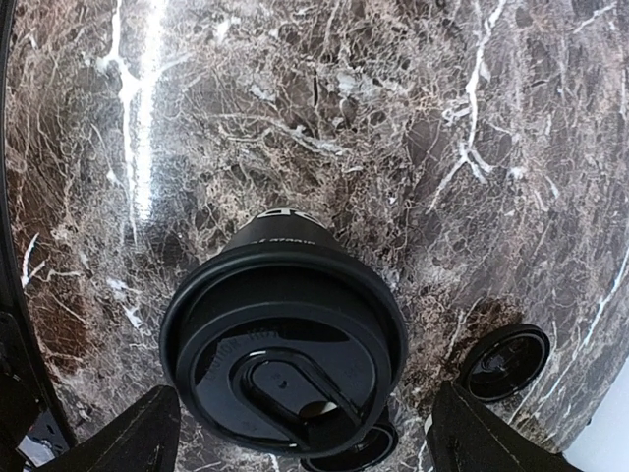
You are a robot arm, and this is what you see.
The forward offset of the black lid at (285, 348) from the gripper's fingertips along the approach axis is 0.3 in.
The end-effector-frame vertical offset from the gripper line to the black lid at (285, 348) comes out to 0.7 in up.
